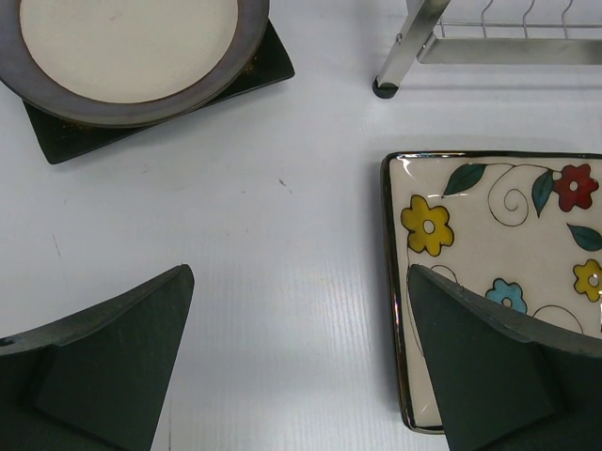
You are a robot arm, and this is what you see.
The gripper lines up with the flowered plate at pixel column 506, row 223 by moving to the right.
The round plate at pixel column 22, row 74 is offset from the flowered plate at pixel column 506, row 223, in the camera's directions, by 0.374 m left, 0.108 m up and 0.037 m back.
